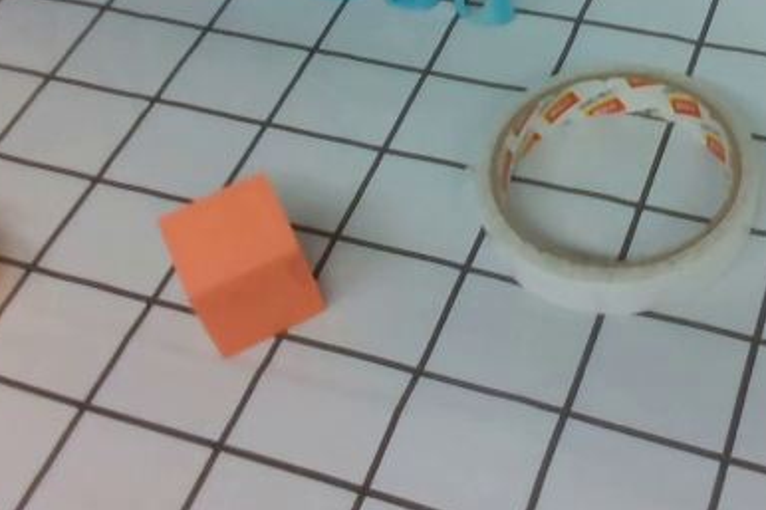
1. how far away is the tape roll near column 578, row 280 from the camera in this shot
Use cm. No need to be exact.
It's roughly 37 cm from the lens.
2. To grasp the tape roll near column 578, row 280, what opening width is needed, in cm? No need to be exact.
It measures about 9 cm.
